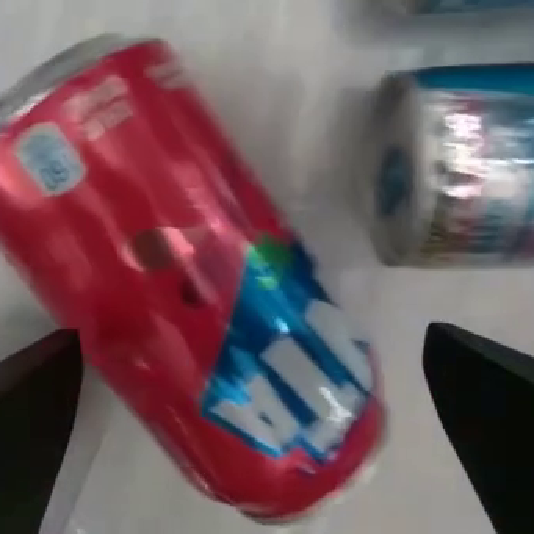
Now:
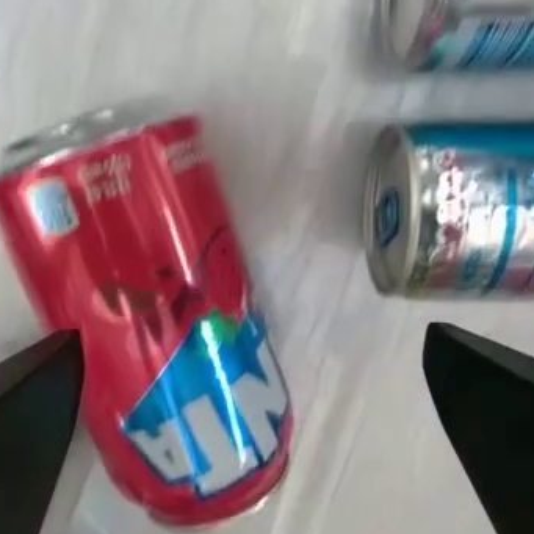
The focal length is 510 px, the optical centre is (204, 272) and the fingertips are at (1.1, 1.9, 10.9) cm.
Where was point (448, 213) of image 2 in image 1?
[464, 166]
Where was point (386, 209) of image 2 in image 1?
[388, 170]
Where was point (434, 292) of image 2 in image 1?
[449, 259]
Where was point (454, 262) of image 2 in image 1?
[474, 221]
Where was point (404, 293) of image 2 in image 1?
[415, 263]
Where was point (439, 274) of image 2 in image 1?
[458, 236]
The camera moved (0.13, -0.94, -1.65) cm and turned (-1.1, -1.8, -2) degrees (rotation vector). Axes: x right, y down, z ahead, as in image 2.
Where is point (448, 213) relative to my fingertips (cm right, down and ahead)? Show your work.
Same point in image 1: (464, 166)
Lens distortion: small
With the camera's turn undone = (464, 166) rotated by (1.1, 1.8, 2) degrees = (489, 163)
Parallax in y = 163 − 213 = -50 px
Pixels from centre = 163 − 272 = -109 px
Depth = (focal length × move down − pixels from centre × move ahead) / parallax = (510 × (-0.94) − (-109) × (-1.65)) / (-50) = (-479.4 − 179.85) / (-50) = -659.25 / (-50) = 13.2 cm
Right of the camera = (x − centre x) × depth / focal length = (448 − 204) × 13.2 / 510 = 6.3 cm
Down from the camera = (y − centre y) × depth / focal length = (213 − 272) × 13.2 / 510 = -1.5 cm
Offset = (right, down, depth) − fingertips = (6.3, -1.5, 13.2) − (1.1, 1.9, 10.9) = (5.2, -3.4, 2.3) cm
Between the fingers? no
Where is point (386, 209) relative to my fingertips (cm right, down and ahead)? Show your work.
Same point in image 1: (388, 170)
Lens distortion: small
With the camera's turn undone = (388, 170) rotated by (1.1, 1.8, 2) degrees = (411, 165)
Parallax in y = 165 − 209 = -44 px
Pixels from centre = 165 − 272 = -107 px
Depth = (focal length × move down − pixels from centre × move ahead) / parallax = (510 × (-0.94) − (-107) × (-1.65)) / (-44) = (-479.4 − 176.55) / (-44) = -655.95 / (-44) = 14.9 cm
Right of the camera = (x − centre x) × depth / focal length = (386 − 204) × 14.9 / 510 = 5.3 cm
Down from the camera = (y − centre y) × depth / focal length = (209 − 272) × 14.9 / 510 = -1.8 cm
Offset = (right, down, depth) − fingertips = (5.3, -1.8, 14.9) − (1.1, 1.9, 10.9) = (4.2, -3.7, 4.0) cm
Between the fingers? no
